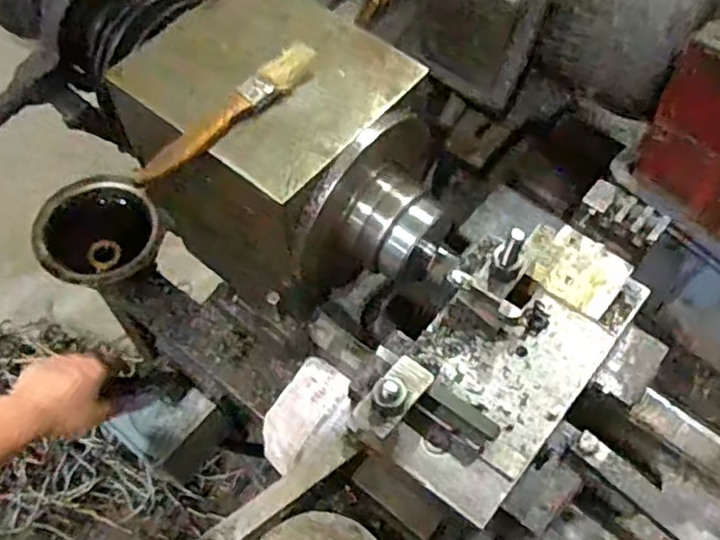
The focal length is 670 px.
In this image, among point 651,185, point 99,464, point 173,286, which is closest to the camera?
point 651,185

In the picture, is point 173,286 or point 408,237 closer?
point 408,237

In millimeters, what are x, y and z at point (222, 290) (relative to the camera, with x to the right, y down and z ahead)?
(-148, 23, 715)

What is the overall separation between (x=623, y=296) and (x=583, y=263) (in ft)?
0.147

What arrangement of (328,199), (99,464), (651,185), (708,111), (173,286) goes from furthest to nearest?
1. (99,464)
2. (173,286)
3. (651,185)
4. (708,111)
5. (328,199)

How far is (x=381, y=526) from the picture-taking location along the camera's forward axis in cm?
46.4

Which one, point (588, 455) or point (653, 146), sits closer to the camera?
point (588, 455)

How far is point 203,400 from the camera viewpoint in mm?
713

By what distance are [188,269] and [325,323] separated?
240 mm

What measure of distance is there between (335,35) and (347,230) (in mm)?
137

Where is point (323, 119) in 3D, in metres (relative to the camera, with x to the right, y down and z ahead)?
(-0.026, -0.101, 0.465)

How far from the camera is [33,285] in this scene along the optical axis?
159.0cm

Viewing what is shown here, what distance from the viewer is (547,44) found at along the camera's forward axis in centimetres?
67.7

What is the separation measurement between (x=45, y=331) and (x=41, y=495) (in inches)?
13.28

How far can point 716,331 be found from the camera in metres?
0.675

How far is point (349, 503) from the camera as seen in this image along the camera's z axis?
470 mm

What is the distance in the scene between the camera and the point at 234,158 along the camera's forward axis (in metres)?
0.444

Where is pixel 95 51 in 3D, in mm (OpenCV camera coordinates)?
(-228, -185, 585)

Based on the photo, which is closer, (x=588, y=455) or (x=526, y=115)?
(x=588, y=455)

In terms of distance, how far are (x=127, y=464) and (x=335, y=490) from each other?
0.954 metres

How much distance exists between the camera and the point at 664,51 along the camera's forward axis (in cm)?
61.9

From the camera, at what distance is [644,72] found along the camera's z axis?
24.99 inches

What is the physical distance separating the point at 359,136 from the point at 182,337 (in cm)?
36.7
